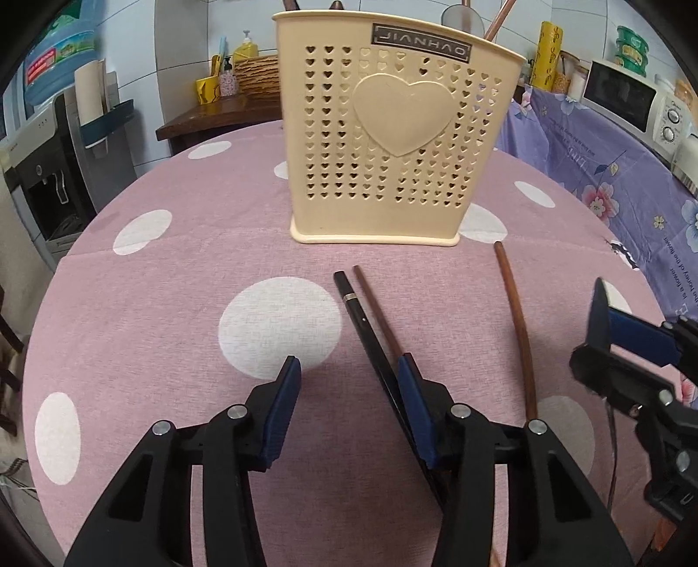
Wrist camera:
What's the range from the camera to the surface at (477, 112)? Report lengths in metres. Number only. -> 0.114
Can you measure the surface at (245, 289) to the surface at (548, 144)? Report lengths in metres. Number only. -> 1.002
How far back from the lens is the surface at (560, 269)? Report lengths in metres. Number only. -> 0.196
Where along the depth axis is the surface at (377, 378), counting from the camera? Report lengths in metres. Number only. -> 0.128
Figure out whether the surface at (245, 289) or the surface at (244, 445) is nearer the camera. -> surface at (244, 445)
